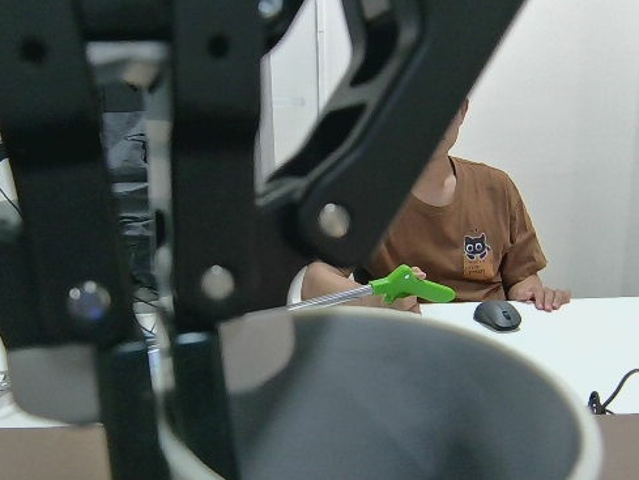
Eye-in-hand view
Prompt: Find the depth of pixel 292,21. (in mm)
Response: 97 millimetres

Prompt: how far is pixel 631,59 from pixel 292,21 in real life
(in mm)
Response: 2709 millimetres

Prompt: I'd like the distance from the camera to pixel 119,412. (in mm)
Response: 95 millimetres

